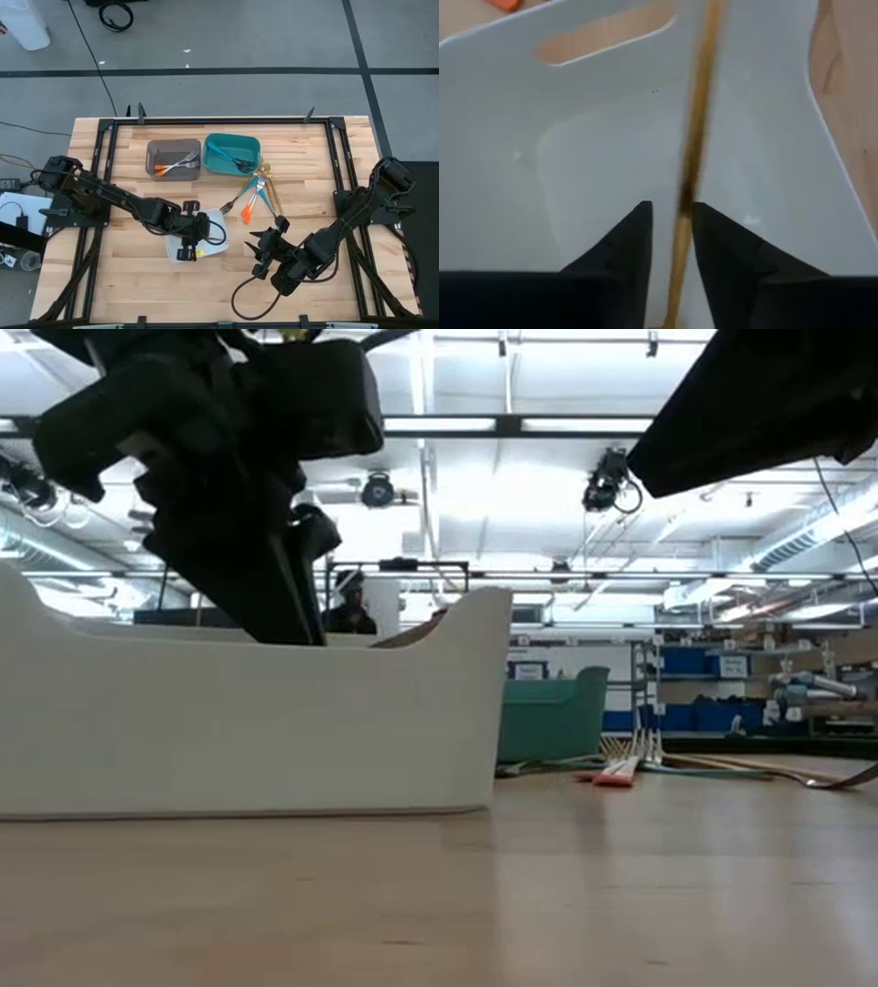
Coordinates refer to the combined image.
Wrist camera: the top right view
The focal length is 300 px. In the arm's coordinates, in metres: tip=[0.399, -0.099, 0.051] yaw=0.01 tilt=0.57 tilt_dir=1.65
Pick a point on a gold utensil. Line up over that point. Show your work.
Gold utensil: pixel (693, 164)
Where the gripper would land: (674, 224)
Error right in the image ~ 0.011 m
Error up in the image ~ 0.033 m
Image right, in the arm's axes = (cos(yaw), sin(yaw)) = (cos(0.01), sin(0.01)) = (1.000, 0.010)
Image up, in the arm's axes = (-sin(yaw), cos(yaw)) = (-0.010, 1.000)
Move = error right * image right + error up * image up = 0.011 * (1.000, 0.010) + 0.033 * (-0.010, 1.000) = (0.011, 0.033) m
Target = tip + move = (0.399, -0.099) + (0.011, 0.033) = (0.410, -0.066) m
Length of the move = sqrt(0.011**2 + 0.033**2) = 0.035 m
Already lined up (within 0.02 m)? 0.035 >= 0.02, so no
